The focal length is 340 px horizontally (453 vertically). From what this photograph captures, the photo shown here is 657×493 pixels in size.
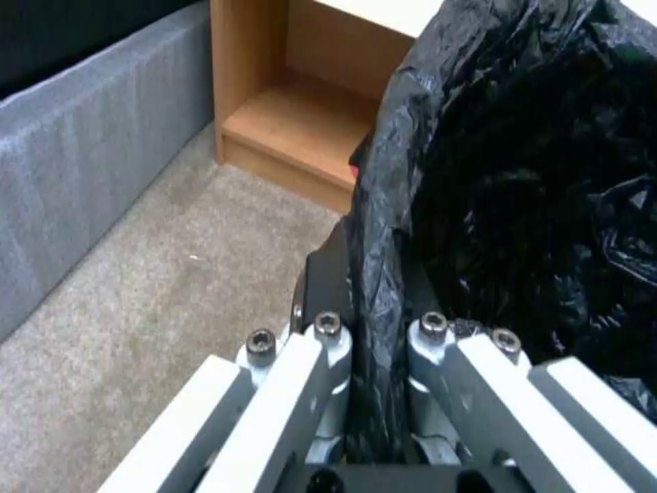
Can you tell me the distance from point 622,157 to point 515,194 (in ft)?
0.164

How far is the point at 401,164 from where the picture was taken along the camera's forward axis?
0.367ft

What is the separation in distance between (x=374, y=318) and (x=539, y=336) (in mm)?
164

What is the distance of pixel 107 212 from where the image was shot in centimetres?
51.1

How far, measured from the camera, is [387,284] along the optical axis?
0.099 m

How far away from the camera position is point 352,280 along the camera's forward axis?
110mm

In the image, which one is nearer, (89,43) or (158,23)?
(89,43)

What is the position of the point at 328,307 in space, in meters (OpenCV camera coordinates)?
(0.000, 0.014, 0.102)

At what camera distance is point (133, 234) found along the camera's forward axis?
1.762ft

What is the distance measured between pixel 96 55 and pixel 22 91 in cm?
10.7

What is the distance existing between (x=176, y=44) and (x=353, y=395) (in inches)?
24.78

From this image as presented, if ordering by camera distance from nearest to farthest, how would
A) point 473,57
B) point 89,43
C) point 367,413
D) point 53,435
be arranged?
point 367,413, point 473,57, point 53,435, point 89,43

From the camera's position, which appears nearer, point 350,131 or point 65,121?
point 65,121

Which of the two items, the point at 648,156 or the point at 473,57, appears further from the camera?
the point at 648,156

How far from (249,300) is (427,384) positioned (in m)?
0.439

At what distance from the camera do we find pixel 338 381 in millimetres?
93

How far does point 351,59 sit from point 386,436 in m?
0.792

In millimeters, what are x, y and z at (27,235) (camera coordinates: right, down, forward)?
(-354, -9, 393)

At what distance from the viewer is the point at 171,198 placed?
60.0 cm

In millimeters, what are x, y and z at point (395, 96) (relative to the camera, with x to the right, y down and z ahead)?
(25, -40, 121)

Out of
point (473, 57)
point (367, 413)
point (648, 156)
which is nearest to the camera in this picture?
point (367, 413)

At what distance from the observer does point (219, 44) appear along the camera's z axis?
0.561 m

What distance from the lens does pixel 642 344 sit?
184 millimetres
